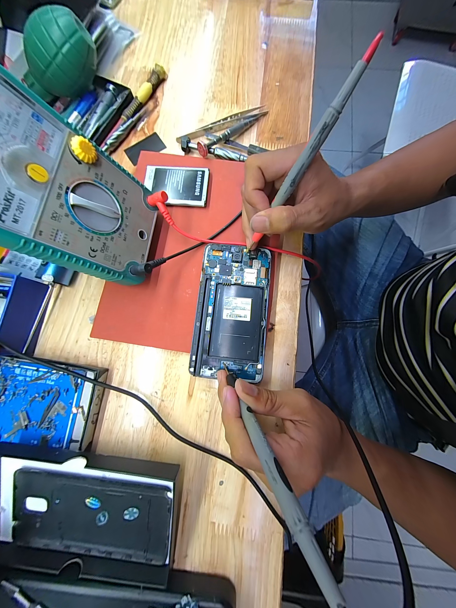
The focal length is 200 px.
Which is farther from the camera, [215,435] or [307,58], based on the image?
[307,58]

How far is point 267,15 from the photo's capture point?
31.1 cm

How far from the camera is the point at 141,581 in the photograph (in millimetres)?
174

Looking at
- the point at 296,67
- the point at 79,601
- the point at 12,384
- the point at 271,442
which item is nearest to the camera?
the point at 271,442

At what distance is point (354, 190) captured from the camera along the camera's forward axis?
0.206 m

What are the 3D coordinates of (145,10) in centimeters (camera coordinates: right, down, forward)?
(-13.3, -47.5, 31.8)

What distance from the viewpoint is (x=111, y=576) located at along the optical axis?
175mm

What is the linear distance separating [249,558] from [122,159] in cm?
48.0

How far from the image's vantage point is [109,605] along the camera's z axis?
0.164 metres

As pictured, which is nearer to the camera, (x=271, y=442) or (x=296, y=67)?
(x=271, y=442)

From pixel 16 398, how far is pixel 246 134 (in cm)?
42.1

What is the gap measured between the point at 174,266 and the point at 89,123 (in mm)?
232

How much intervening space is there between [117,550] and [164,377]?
0.159 m

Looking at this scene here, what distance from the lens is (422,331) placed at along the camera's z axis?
256mm

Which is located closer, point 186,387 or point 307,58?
point 186,387

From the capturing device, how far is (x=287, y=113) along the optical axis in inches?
10.87

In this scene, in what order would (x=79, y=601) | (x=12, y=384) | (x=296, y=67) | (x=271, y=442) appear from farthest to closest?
(x=296, y=67) → (x=12, y=384) → (x=79, y=601) → (x=271, y=442)

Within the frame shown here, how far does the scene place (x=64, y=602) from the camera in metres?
0.165

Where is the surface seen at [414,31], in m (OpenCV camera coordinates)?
(1.155, -1.688, 1.218)

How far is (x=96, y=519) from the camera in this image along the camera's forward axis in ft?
0.603

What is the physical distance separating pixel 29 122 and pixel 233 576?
41.5 centimetres

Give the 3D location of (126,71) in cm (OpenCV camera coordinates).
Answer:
(-15.4, -35.2, 29.8)
